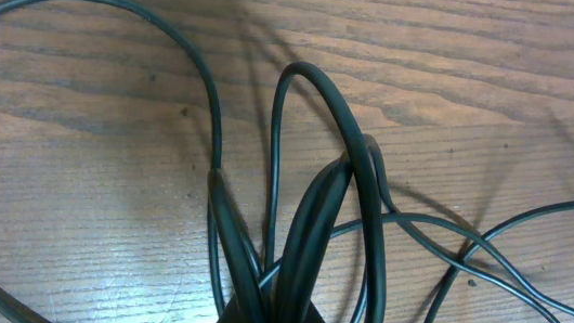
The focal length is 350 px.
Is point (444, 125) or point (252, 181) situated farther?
point (444, 125)

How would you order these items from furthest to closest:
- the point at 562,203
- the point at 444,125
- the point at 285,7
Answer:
the point at 562,203
the point at 444,125
the point at 285,7

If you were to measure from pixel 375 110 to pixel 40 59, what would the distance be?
0.184 metres

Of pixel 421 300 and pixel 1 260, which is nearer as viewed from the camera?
pixel 1 260

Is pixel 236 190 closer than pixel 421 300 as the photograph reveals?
Yes

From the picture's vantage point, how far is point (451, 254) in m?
0.231

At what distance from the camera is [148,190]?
7.08 inches

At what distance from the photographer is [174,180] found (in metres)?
0.184

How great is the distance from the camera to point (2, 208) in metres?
0.160

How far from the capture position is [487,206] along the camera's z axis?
0.790 ft

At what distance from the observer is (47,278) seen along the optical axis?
164 mm

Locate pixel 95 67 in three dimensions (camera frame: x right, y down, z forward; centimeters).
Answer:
(-9.8, -4.8, 17.5)

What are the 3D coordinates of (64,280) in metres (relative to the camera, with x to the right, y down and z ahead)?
(-0.111, 0.059, 0.166)

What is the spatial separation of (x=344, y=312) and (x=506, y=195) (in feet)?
0.453

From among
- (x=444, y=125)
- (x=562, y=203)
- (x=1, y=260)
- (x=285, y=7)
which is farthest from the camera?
(x=562, y=203)

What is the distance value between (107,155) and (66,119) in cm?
2.6

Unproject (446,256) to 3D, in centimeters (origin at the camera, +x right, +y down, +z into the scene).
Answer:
(10.1, 6.0, 22.6)

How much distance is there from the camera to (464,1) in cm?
24.1

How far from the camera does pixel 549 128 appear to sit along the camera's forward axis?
0.258 m

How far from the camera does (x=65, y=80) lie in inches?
6.71

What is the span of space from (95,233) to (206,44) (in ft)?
0.377

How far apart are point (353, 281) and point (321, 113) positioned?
4.03 inches

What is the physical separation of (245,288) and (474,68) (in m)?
0.232
